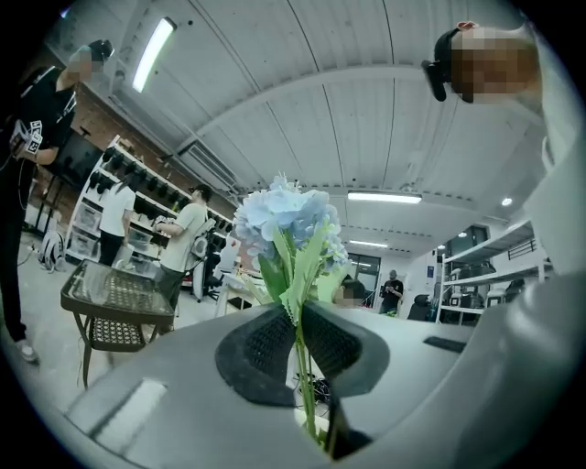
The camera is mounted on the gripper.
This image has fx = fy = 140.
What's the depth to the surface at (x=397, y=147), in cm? 140.4
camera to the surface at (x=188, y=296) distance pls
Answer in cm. 213.4
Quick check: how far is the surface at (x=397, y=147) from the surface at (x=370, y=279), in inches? 182.5
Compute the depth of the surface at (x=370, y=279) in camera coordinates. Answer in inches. 185.6
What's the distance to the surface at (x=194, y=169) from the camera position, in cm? 263.3
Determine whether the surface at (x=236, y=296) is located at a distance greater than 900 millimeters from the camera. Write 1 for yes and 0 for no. 1
